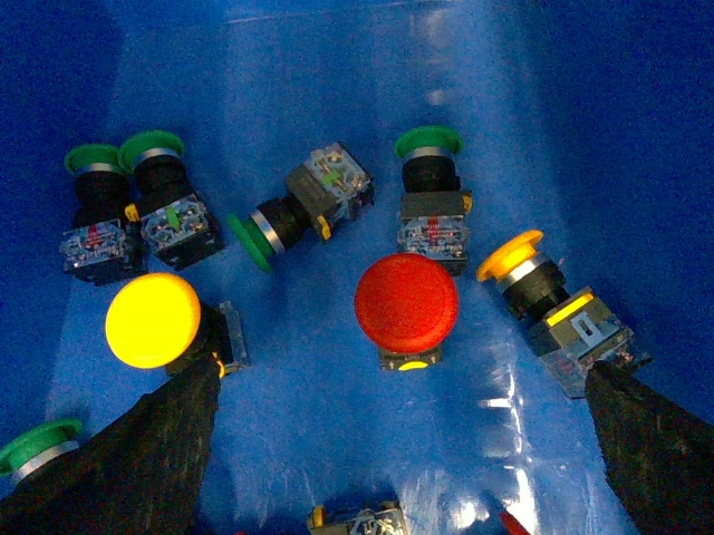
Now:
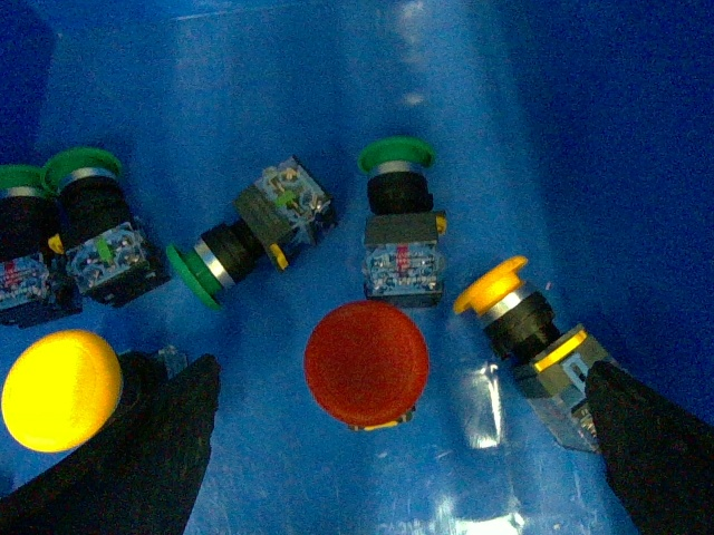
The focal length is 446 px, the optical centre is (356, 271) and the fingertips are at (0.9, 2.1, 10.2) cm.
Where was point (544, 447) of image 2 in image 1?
[554, 400]
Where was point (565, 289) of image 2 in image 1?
[576, 263]
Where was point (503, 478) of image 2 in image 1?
[517, 426]
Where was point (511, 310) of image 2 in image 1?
[527, 275]
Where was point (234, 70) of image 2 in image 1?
[283, 67]
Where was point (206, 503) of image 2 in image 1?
[256, 439]
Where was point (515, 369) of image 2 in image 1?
[530, 329]
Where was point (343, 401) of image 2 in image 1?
[386, 329]
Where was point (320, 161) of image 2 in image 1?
[359, 148]
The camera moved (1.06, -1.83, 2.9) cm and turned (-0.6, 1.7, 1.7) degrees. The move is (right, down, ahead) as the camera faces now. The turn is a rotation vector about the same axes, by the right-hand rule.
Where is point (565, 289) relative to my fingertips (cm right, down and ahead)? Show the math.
In image 1: (576, 263)
Lens distortion: small
With the camera's turn undone = (576, 263) rotated by (0.6, -1.7, -1.7) degrees = (559, 252)
Parallax in y = 252 - 289 = -37 px
Pixels from centre = 252 - 271 = -19 px
Depth = (focal length * move down - pixels from centre * move ahead) / parallax = (446 * (-1.83) - (-19) * 2.9) / (-37) = (-816.18 - (-55.1)) / (-37) = -761.08 / (-37) = 20.6 cm
Right of the camera = (x - centre x) * depth / focal length = (565 - 356) * 20.6 / 446 = 9.7 cm
Down from the camera = (y - centre y) * depth / focal length = (289 - 271) * 20.6 / 446 = 0.8 cm
From the fingertips = (right, down, depth) - fingertips = (9.7, 0.8, 20.6) - (0.9, 2.1, 10.2) = (8.8, -1.3, 10.4) cm
Between the fingers? no
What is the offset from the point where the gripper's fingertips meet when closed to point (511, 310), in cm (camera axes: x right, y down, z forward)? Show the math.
In image 1: (527, 275)
Lens distortion: small
With the camera's turn undone = (527, 275) rotated by (0.6, -1.7, -1.7) degrees = (512, 265)
Parallax in y = 265 - 310 = -45 px
Pixels from centre = 265 - 271 = -6 px
Depth = (focal length * move down - pixels from centre * move ahead) / parallax = (446 * (-1.83) - (-6) * 2.9) / (-45) = (-816.18 - (-17.4)) / (-45) = -798.78 / (-45) = 17.8 cm
Right of the camera = (x - centre x) * depth / focal length = (511 - 356) * 17.8 / 446 = 6.2 cm
Down from the camera = (y - centre y) * depth / focal length = (310 - 271) * 17.8 / 446 = 1.6 cm
From the fingertips = (right, down, depth) - fingertips = (6.2, 1.6, 17.8) - (0.9, 2.1, 10.2) = (5.3, -0.5, 7.6) cm
Between the fingers? no
